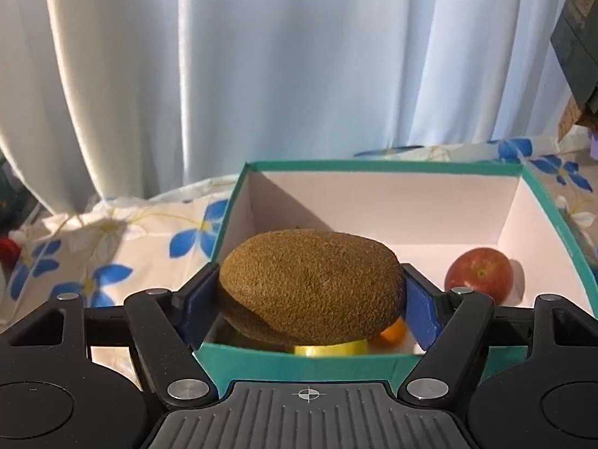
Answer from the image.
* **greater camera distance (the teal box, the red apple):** the red apple
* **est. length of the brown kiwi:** 5.8 centimeters
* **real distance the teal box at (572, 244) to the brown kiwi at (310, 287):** 26.6 centimeters
